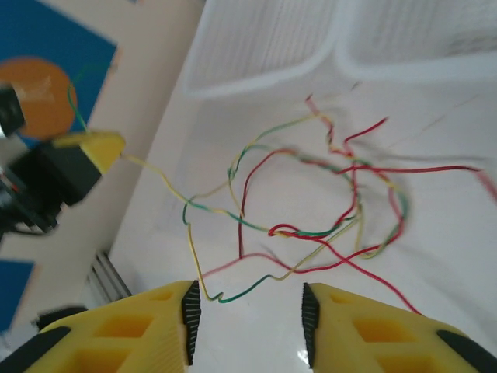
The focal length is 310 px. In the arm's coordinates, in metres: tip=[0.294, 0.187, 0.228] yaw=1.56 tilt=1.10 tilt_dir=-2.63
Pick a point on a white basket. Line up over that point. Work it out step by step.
White basket: pixel (404, 40)
Spot straight below the gripper: (442, 311)
Error right in the picture ≈ 0.031 m (as if seen from straight overhead; perspective puts the point's pixel left of the landing spot)
Error up in the picture ≈ 0.222 m
Picture right, in the arm's axes = (cos(yaw), sin(yaw)) = (cos(1.56), sin(1.56)) = (0.011, 1.000)
Picture up, in the arm's axes = (-sin(yaw), cos(yaw)) = (-1.000, 0.011)
Move = error right × picture right + error up × picture up = 0.031 × (0.011, 1.000) + 0.222 × (-1.000, 0.011) = (-0.222, 0.033) m
New position = tip + move = (0.294, 0.187) + (-0.222, 0.033) = (0.072, 0.220) m
Length of the move = √((-0.222)² + 0.033²) = 0.224 m
Lined up before the move (within 0.02 m)? 0.224 ≥ 0.02, so no
